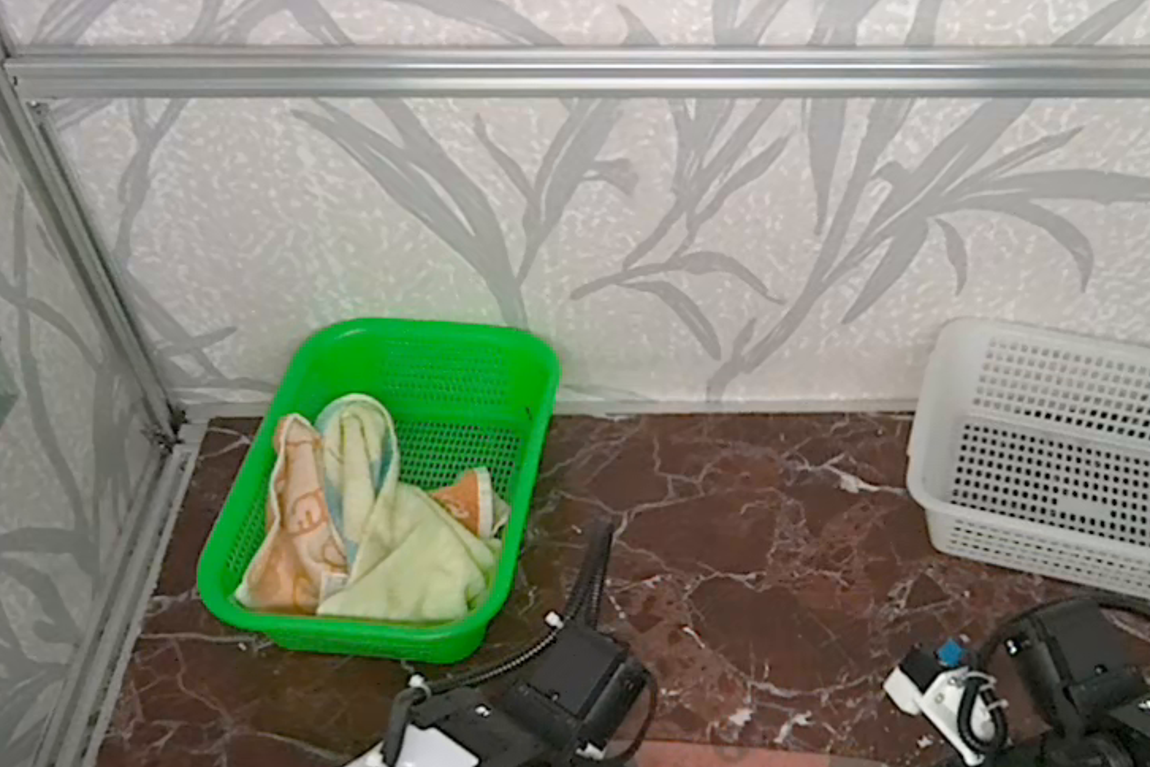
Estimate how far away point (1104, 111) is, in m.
1.030
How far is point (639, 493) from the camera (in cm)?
117.8
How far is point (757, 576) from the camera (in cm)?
110.8
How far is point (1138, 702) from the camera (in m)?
0.668
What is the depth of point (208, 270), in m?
1.143
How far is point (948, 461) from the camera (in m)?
1.199
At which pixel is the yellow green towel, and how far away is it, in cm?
(409, 555), 103.8 cm
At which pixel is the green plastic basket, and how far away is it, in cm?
(379, 504), 106.6 cm
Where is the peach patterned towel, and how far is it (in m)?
(300, 557), 1.034 m
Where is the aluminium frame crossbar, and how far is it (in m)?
(656, 70), 0.967 m
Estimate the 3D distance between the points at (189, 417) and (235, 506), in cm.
27.0
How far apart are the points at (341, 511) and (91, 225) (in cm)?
35.3
